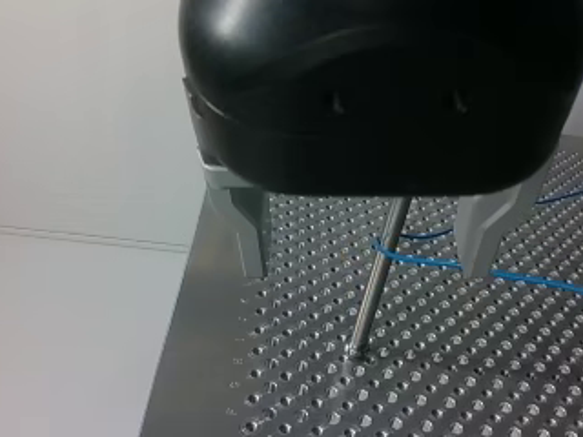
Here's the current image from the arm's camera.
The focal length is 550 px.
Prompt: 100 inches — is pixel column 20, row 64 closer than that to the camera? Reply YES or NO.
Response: YES

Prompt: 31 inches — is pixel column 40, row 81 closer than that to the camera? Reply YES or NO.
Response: NO

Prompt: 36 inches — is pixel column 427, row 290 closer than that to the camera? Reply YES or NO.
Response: YES

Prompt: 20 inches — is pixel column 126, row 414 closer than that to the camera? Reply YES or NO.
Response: NO

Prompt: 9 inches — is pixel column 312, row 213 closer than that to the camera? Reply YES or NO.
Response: NO

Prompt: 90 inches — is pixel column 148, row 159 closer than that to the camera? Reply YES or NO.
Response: YES

